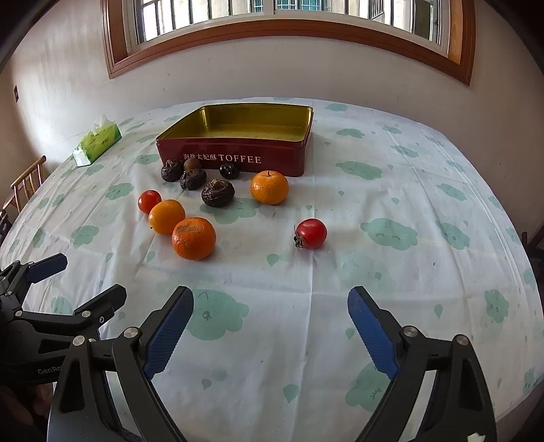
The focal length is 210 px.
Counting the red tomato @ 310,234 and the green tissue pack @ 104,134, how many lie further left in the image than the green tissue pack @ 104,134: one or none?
none

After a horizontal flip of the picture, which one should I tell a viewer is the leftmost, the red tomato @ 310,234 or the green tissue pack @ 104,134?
the red tomato

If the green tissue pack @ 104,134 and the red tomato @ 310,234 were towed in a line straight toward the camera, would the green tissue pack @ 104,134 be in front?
no

